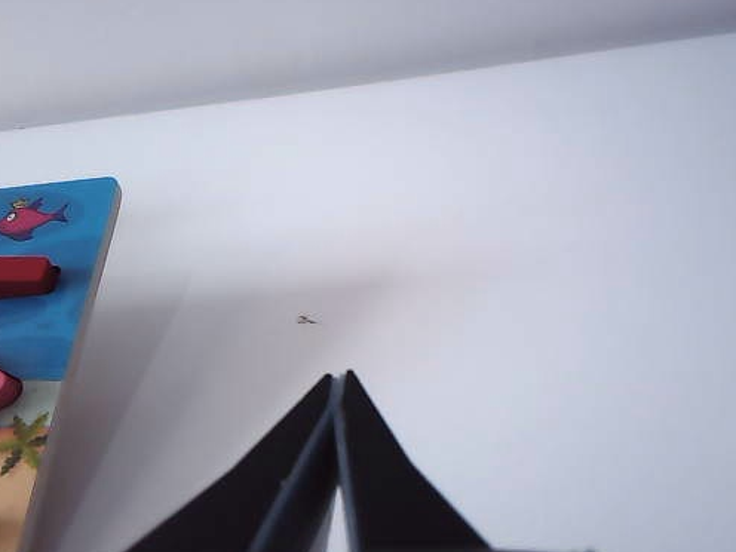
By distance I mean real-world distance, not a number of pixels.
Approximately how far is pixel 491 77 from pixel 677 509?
377 mm

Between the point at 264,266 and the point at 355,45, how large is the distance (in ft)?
0.890

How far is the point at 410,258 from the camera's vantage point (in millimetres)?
323

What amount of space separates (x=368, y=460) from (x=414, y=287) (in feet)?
0.736

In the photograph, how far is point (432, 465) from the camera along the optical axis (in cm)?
22.2

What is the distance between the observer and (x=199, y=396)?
266 millimetres

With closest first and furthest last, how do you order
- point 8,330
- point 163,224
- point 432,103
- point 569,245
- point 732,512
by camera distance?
point 732,512
point 8,330
point 569,245
point 163,224
point 432,103

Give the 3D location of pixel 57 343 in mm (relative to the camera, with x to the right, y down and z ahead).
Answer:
(-108, 24, 238)

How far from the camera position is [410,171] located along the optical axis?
1.309 ft

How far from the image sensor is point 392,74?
551mm

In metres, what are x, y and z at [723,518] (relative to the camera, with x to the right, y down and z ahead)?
(0.102, 0.070, 0.193)

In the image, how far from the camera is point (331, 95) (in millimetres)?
524

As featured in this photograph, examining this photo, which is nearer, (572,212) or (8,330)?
(8,330)

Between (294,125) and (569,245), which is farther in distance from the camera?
(294,125)

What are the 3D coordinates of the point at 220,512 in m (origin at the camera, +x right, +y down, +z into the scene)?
(-0.015, 0.025, 0.070)

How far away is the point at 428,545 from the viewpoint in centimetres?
6.3

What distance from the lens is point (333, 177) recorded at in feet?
1.338

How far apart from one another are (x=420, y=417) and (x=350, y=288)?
0.087 metres

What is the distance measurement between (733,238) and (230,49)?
0.401m

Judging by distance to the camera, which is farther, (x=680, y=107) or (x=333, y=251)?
(x=680, y=107)

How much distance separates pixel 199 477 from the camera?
232mm

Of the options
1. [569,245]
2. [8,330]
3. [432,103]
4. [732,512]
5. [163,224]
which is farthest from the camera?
[432,103]

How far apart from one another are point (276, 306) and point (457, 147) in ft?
0.569
